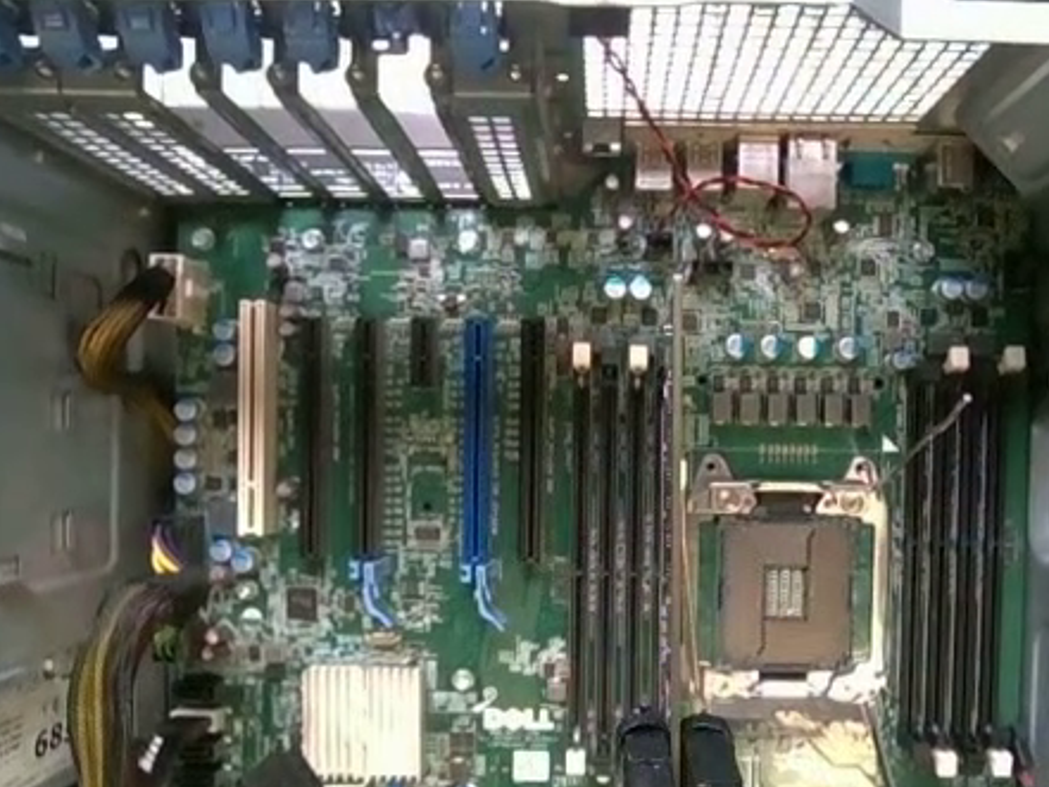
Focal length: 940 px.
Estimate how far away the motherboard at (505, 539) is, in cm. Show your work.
Physical size ~ 30.7 cm
Opposite edges: (208, 565), (1023, 494)
Size in the image = sqrt((1023 - 208)**2 + (565 - 494)**2) = 818 px
Depth = focal length * physical size / size in the image = 940 * 30.7 / 818 = 35.3 cm
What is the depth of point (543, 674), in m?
0.35
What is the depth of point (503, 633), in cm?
35.4
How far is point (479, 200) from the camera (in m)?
0.34
